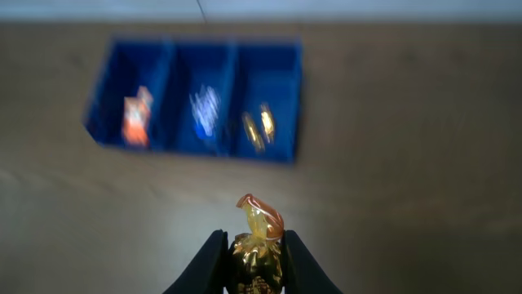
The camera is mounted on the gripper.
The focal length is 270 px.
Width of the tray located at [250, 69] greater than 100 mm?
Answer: Yes.
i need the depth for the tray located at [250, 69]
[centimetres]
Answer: Approximately 43.8 cm.
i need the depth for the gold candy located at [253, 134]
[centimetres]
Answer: Approximately 42.3 cm.
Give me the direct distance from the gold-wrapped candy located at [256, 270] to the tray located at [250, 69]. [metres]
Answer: Approximately 0.396 m.
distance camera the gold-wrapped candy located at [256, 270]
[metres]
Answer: Approximately 0.079 m.
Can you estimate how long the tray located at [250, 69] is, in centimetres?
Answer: Approximately 29.6 cm.
